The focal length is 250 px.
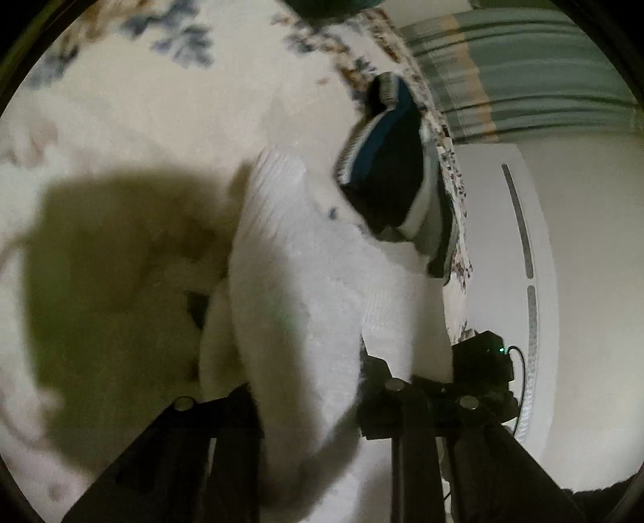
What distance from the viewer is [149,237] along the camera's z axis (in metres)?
0.09

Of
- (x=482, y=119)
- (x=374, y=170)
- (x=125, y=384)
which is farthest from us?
(x=482, y=119)

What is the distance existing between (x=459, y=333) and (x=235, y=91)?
2.807 ft

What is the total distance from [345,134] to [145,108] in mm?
198

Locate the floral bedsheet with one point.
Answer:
[141, 101]

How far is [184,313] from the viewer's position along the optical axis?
0.345ft

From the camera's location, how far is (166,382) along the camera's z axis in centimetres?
9.2

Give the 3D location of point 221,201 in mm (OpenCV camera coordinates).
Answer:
(-57, -42, 123)

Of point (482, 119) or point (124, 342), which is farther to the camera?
point (482, 119)

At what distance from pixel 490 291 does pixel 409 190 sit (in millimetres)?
1066

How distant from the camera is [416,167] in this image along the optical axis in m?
0.26

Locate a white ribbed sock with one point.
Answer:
(306, 282)

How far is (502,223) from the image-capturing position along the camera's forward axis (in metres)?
1.08

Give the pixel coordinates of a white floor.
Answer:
[584, 282]

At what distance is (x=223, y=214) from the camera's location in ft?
0.41

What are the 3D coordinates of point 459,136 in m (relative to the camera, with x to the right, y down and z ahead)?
(0.885, -0.937, 1.264)

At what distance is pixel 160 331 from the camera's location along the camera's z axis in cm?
9.4

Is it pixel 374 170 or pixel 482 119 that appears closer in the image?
pixel 374 170

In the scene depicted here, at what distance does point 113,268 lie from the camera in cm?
7.6

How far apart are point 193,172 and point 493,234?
1396 mm
